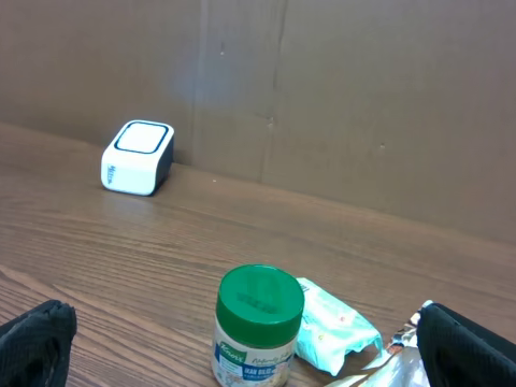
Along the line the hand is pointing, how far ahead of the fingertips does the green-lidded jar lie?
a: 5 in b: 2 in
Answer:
a
